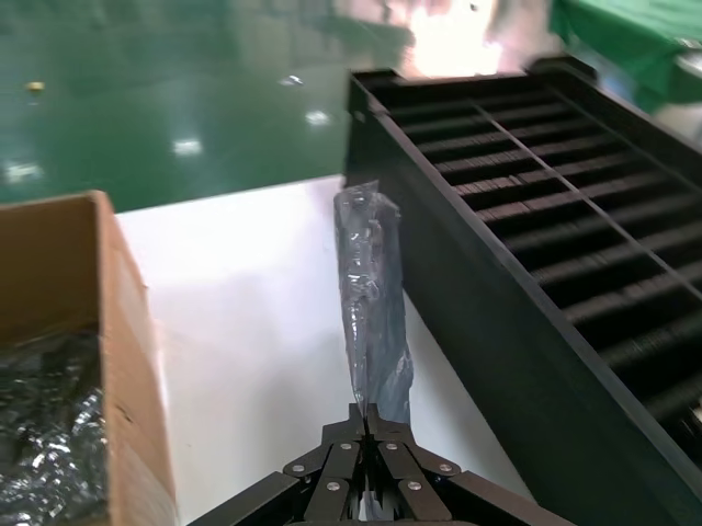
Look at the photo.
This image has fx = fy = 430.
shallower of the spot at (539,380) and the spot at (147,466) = spot at (147,466)
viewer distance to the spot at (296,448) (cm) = 35.2
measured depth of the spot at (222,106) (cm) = 241.3
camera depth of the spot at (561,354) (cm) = 28.1
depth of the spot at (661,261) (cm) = 38.1
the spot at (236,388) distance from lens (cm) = 38.1
